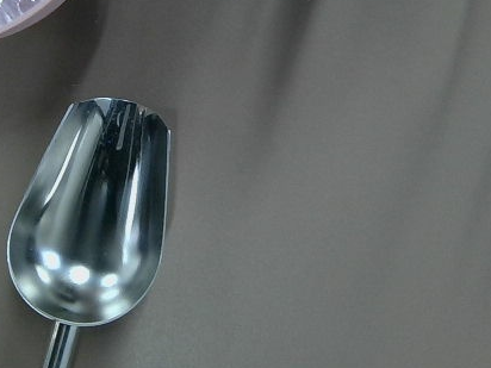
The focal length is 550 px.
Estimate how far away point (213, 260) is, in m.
0.388
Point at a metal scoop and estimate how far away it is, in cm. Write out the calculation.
Position in the image: (86, 232)
Edge pixels: (7, 256), (154, 274)
Apparent span = √((154 - 7)² + (274 - 256)²) = 148 px
Physical span ≈ 9.4 cm
Depth = focal length × physical span / apparent span = 550 × 9.4 / 148 = 34.9 cm
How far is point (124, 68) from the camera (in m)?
0.386
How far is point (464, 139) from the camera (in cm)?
37.9
